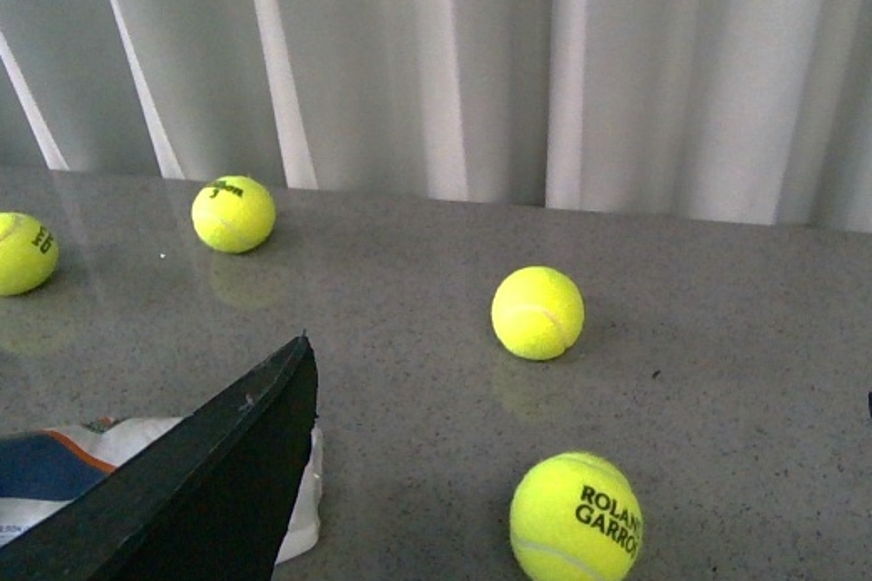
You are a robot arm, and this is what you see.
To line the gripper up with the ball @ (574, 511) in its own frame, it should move 13mm to the right and 205mm down.
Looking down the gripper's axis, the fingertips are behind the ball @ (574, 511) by 121mm.
